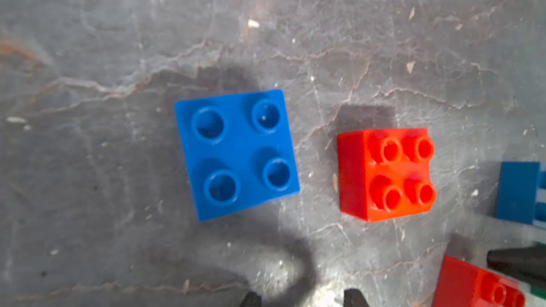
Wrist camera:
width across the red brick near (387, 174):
36 mm
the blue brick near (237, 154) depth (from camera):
75 mm
